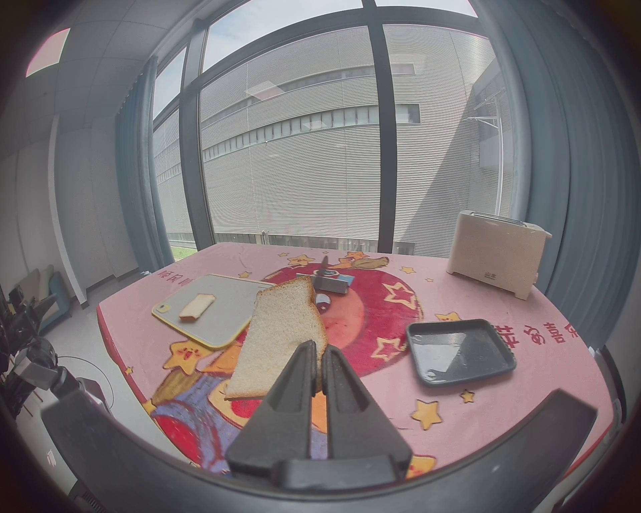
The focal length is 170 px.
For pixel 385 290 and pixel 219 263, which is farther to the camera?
pixel 219 263

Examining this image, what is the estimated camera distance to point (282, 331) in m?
0.096

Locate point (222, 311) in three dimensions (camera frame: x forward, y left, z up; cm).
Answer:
(29.1, 18.2, -10.2)

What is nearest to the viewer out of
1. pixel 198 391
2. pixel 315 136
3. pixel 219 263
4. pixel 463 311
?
pixel 198 391

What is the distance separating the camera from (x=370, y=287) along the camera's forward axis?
359mm

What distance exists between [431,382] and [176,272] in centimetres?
66.6

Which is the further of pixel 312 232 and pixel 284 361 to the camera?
pixel 312 232

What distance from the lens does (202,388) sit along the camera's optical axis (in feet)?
0.511

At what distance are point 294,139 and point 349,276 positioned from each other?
90.7 centimetres

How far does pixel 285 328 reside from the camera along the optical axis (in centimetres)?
9.8

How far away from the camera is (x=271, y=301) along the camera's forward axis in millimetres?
117

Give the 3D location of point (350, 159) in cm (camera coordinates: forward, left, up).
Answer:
(84.3, -15.7, 51.5)

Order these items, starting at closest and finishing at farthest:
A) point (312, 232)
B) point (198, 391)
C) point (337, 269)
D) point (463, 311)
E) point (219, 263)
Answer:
point (198, 391) → point (463, 311) → point (337, 269) → point (219, 263) → point (312, 232)

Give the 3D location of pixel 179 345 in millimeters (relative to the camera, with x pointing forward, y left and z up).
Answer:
(211, 224, -141)

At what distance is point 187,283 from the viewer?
1.292 ft

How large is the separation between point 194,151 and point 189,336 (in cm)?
150.0

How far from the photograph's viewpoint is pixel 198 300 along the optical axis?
1.053ft

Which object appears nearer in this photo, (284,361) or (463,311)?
(284,361)

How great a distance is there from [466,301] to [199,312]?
0.523 meters

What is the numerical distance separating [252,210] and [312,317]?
4.105 ft

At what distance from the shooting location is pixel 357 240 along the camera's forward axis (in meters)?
0.996

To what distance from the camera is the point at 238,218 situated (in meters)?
1.266

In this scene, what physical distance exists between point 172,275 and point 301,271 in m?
0.412
